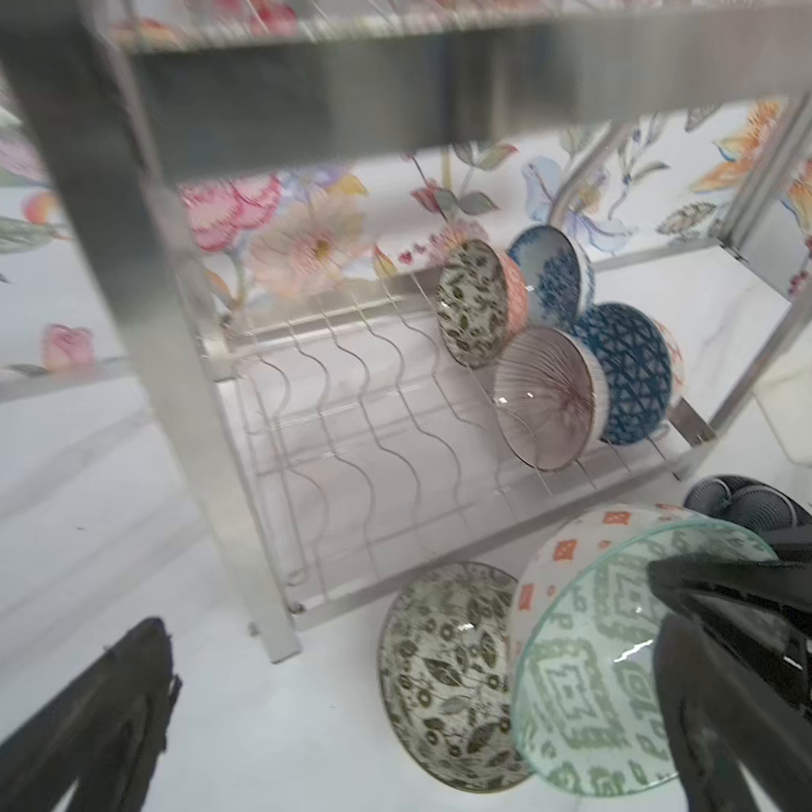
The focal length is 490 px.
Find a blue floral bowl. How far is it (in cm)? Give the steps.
Location: (618, 331)
Opposite edges: (610, 303), (646, 436)
Apparent size = sqrt((646 - 610)^2 + (436 - 303)^2) = 138 px
True size: about 10.8 cm
Distance = focal length * true size / apparent size = 490 * 10.8 / 138 = 38.3 cm
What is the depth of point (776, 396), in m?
0.15
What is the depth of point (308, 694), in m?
0.34
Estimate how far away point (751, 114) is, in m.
0.65
